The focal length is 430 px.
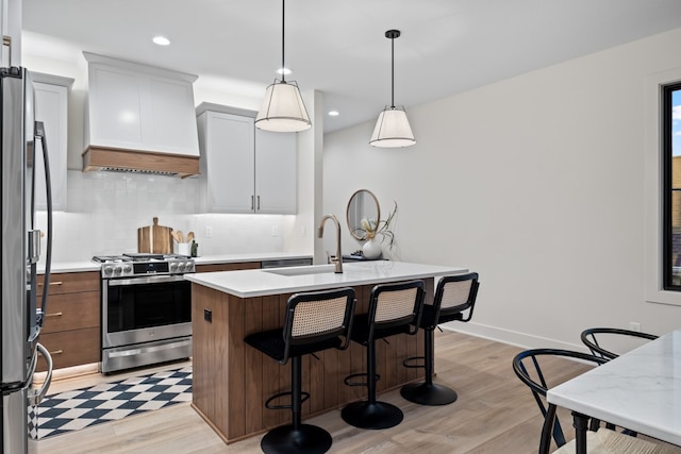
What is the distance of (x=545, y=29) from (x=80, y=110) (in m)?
4.05

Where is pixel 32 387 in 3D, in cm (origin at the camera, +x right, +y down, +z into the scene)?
(-109, 57, 151)

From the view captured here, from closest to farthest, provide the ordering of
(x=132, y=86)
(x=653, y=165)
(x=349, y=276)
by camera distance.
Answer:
(x=349, y=276)
(x=653, y=165)
(x=132, y=86)

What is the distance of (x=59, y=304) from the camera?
3.33m

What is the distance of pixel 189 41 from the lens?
345 cm

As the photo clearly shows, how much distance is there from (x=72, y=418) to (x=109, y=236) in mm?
1890

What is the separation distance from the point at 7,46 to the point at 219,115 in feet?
10.3

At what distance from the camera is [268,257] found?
437 cm

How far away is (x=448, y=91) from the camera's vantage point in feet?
15.5

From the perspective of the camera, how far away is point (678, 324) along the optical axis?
125 inches

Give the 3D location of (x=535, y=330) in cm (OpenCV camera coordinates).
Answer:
(188, 99, 411)

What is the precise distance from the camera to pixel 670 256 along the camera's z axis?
3.31 metres

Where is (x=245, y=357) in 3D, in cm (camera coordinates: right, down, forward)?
(-54, 75, 243)

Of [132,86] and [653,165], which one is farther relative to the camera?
[132,86]

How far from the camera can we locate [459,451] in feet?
7.46

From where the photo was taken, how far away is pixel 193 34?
3322 mm

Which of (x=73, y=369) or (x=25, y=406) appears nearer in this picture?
(x=25, y=406)

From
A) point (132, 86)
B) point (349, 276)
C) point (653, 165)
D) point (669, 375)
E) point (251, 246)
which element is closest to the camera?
point (669, 375)

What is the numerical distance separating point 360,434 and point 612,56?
11.7 feet

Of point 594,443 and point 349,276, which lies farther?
point 349,276

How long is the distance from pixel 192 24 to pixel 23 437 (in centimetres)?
283

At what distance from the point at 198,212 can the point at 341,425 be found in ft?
9.52

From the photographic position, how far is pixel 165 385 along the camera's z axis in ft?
10.7
